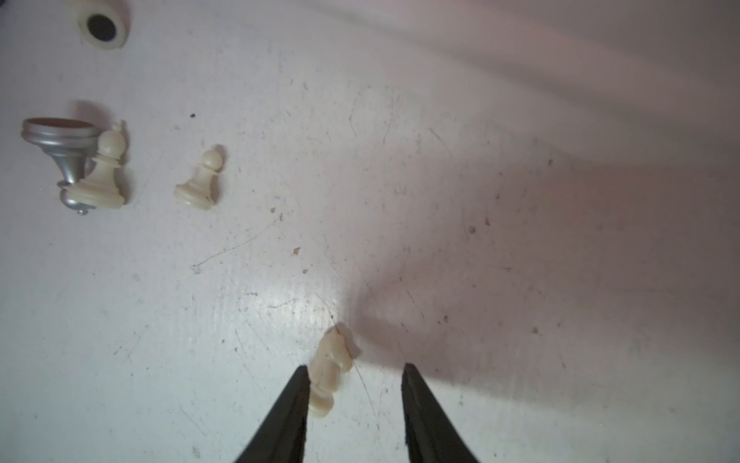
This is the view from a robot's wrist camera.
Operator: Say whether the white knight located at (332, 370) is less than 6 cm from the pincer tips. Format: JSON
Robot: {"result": true}
